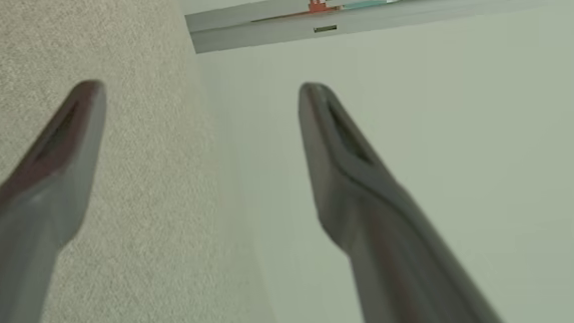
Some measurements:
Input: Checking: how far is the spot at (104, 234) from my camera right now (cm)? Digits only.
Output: 25.8
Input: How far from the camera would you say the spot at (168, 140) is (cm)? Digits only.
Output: 35.4
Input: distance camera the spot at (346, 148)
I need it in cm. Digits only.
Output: 9.3
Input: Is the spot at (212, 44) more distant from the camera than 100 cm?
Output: nope
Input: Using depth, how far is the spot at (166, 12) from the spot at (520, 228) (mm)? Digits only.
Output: 816
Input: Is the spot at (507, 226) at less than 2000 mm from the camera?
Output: yep
